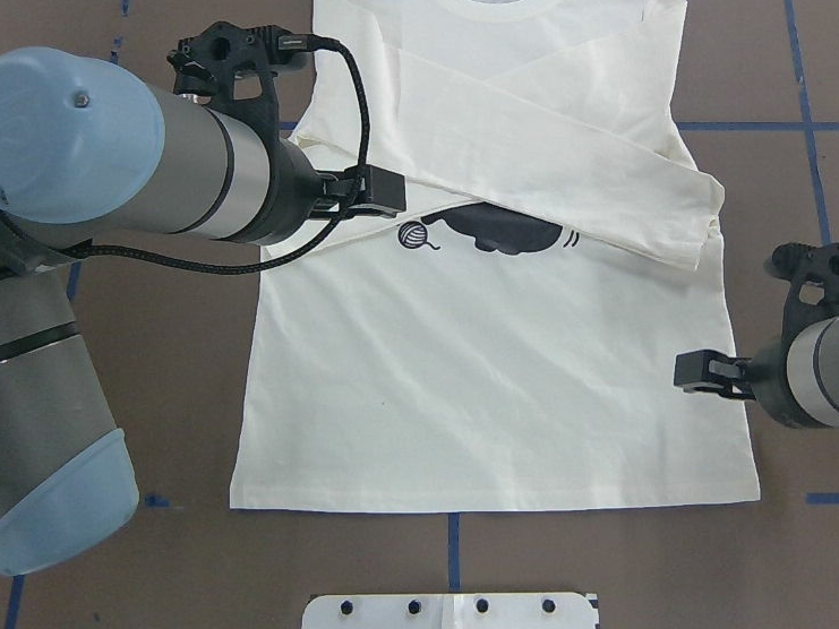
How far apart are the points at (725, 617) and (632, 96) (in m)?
0.537
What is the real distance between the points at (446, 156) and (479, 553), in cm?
40.7
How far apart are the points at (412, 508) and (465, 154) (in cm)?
37.2
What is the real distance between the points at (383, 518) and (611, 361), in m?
0.271
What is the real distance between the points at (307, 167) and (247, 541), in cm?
41.6
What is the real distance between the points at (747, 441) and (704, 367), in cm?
18.2
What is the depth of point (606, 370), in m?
0.800
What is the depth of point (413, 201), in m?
0.854
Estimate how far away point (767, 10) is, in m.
0.961
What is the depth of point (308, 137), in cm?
88.0
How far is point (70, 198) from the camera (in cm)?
34.3
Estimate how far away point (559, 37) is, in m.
0.937
